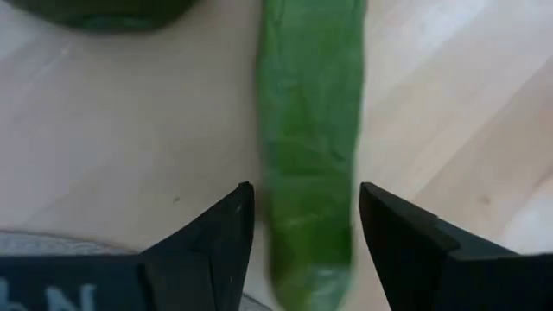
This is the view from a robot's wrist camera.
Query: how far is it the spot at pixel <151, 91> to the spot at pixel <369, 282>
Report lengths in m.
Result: 0.114 meters
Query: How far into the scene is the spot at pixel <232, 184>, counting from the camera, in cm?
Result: 10.3 centimeters
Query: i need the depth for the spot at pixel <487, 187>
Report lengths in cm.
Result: 13.8 centimeters
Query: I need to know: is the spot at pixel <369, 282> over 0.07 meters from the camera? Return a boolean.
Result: true
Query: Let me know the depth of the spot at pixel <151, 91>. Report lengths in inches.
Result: 3.8 inches
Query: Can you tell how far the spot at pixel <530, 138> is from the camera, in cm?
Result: 14.7 centimeters
